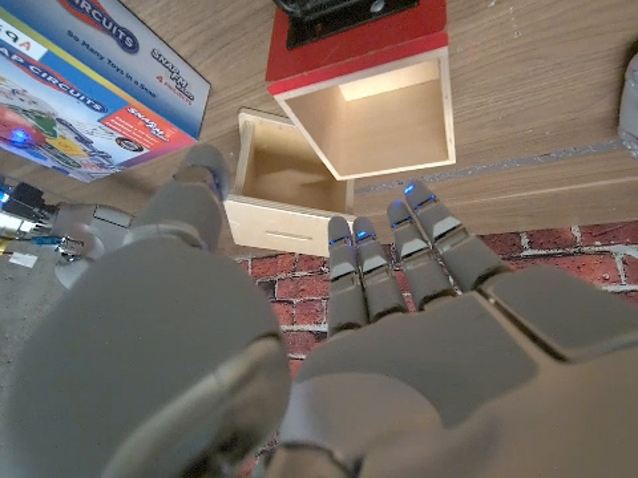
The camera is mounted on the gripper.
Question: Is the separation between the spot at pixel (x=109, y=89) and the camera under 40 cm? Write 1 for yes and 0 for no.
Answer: 1

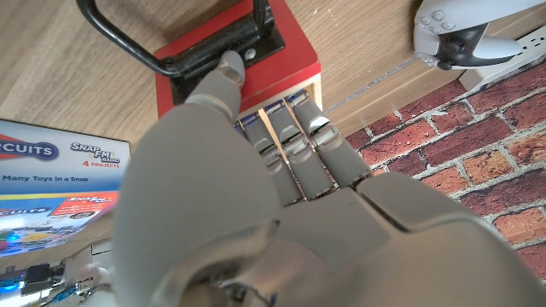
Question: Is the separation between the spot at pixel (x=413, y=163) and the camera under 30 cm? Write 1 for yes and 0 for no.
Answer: 0

